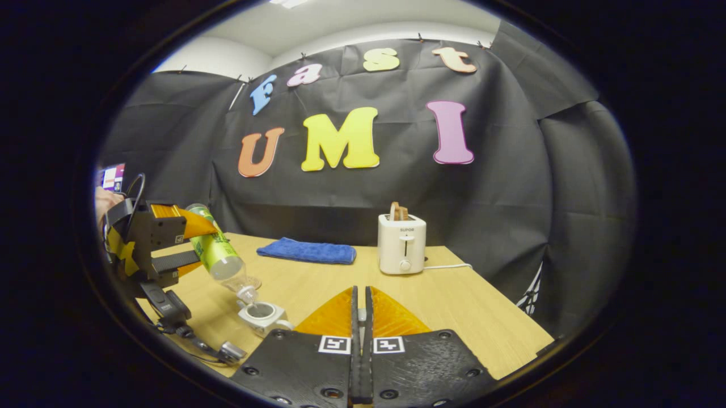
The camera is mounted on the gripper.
**Does pixel (399, 232) appear closer to the camera than pixel (448, 90) in this picture? Answer yes or no.**
yes

**Does pixel (371, 123) appear closer to the camera than pixel (404, 234) in this picture? Answer yes or no.**
no

**Does pixel (464, 307) appear closer to the camera than pixel (359, 260) in this picture? Answer yes or no.**
yes

**please estimate depth for pixel (350, 88)
[inches]**
27.6 in from the camera.

**Using depth, how far is pixel (464, 307) from pixel (350, 88) (inches)?**
Somewhere around 41.0 in.

